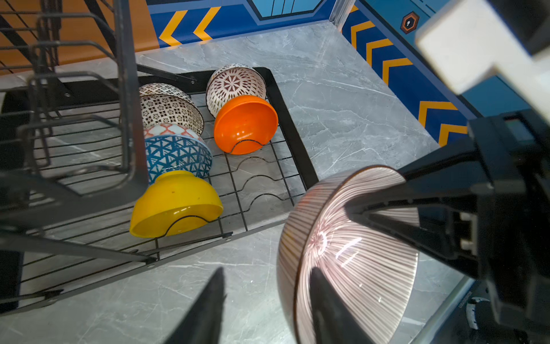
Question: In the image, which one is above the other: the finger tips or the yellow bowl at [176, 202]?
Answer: The yellow bowl at [176, 202].

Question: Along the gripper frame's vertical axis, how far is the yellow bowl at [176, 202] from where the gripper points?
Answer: Down 3.7 centimeters.

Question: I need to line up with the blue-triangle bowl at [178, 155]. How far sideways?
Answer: Left 11.9 centimeters.

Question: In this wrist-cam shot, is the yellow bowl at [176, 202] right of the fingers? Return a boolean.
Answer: False

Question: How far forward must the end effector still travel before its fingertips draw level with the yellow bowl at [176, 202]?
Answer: Approximately 11.0 centimeters.

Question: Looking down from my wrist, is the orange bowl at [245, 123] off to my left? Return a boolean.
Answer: True

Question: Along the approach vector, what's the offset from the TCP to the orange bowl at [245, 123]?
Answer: Approximately 28.2 centimeters.

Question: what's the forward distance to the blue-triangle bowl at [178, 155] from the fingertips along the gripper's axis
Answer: Approximately 16.9 centimeters.

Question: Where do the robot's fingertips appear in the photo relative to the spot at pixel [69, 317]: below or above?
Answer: Above.

